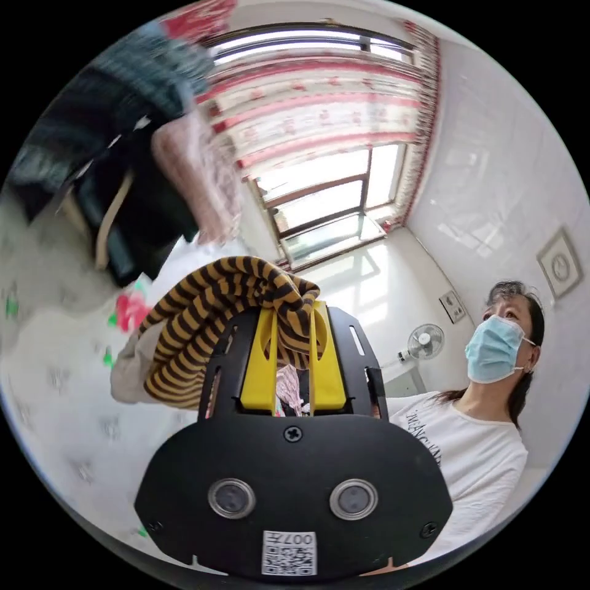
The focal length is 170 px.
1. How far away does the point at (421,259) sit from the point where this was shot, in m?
Roughly 2.404 m.
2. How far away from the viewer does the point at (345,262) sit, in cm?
Around 258.7 cm.
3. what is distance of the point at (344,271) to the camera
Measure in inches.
About 101.2 in from the camera.
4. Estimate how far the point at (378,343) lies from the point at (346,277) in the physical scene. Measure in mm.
Roughly 1099 mm.
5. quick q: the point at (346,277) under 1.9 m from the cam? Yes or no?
no
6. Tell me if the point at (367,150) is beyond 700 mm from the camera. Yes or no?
yes
